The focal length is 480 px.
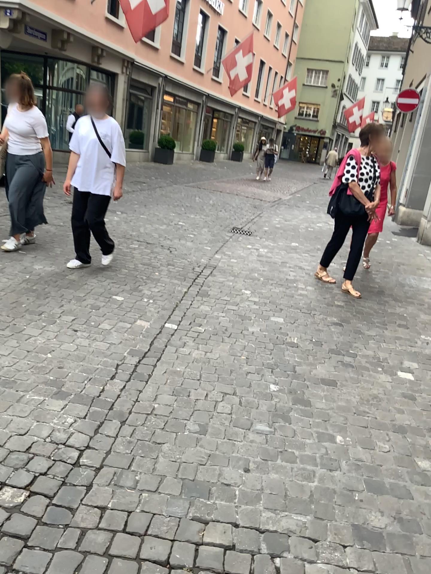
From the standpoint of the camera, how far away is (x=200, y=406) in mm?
2490

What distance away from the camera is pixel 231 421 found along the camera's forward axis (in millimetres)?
2373

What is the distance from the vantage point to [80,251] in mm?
4473

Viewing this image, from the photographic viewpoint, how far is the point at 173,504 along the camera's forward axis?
1.78 metres

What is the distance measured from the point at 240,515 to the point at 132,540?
403mm

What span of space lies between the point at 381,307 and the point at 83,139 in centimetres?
320

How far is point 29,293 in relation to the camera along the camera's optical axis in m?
3.66

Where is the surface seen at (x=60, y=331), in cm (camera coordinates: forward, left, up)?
(310, 100, -33)

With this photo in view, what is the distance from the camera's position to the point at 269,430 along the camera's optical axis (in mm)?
2328

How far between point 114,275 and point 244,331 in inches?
59.6

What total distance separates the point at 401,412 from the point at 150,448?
1.44 meters

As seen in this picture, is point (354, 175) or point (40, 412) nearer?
point (40, 412)

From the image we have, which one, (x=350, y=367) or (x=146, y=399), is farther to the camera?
(x=350, y=367)

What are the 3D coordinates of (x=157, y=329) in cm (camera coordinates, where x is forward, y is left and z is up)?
(342, 41, -35)

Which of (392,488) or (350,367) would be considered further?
(350,367)

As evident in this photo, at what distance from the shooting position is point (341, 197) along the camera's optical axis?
4914 millimetres

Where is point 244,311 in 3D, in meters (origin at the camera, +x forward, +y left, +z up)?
(4.02, -0.25, -0.26)

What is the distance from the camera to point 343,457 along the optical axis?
2.18 metres

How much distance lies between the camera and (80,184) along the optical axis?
167 inches

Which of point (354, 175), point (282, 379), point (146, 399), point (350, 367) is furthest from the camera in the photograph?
point (354, 175)

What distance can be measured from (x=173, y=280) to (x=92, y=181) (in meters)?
1.18

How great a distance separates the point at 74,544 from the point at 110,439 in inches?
22.8

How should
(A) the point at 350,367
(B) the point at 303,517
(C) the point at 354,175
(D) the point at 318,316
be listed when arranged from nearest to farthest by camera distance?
1. (B) the point at 303,517
2. (A) the point at 350,367
3. (D) the point at 318,316
4. (C) the point at 354,175
